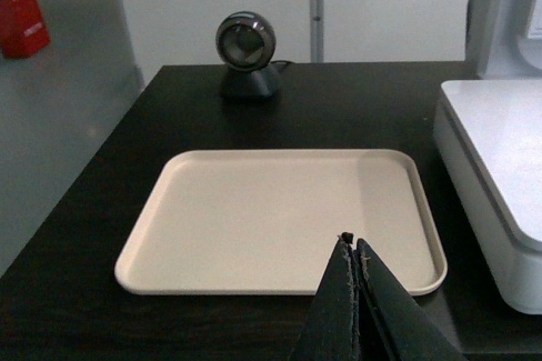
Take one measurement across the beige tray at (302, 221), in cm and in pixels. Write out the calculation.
Real size ≈ 30.1 cm
Opposite edges: (137, 221), (432, 222)
Apparent size = √((432 - 137)² + (222 - 221)²) = 295 px
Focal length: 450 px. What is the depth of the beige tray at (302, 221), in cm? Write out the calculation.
Depth = focal length × real size / apparent size = 450 × 30.1 / 295 = 45.9 cm
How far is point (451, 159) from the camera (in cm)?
49.0
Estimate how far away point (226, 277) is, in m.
0.406
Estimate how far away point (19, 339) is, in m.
0.361
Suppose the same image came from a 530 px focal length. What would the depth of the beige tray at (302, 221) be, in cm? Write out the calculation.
Depth = focal length × real size / apparent size = 530 × 30.1 / 295 = 54.1 cm
